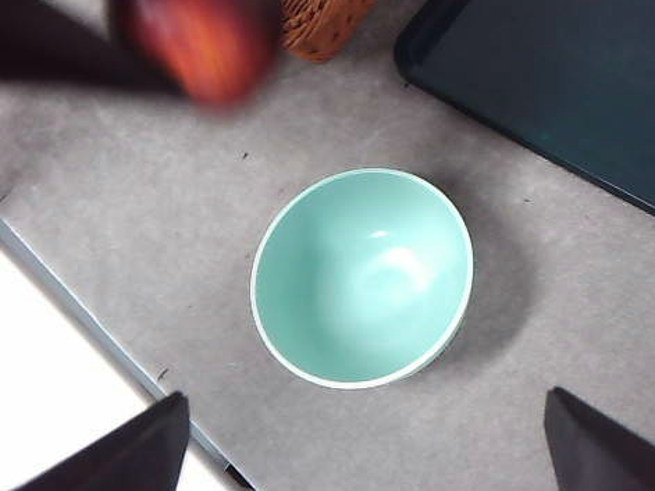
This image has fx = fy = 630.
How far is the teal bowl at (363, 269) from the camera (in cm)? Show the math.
Real size ≈ 12.0 cm
Edge pixels: (361, 170), (361, 387)
Size in the image = 387 − 170 = 217 px
Distance = focal length × real size ÷ size in the image = 630 × 12.0 ÷ 217 = 34.8 cm
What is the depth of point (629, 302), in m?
0.33
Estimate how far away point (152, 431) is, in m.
0.10
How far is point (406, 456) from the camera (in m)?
0.34
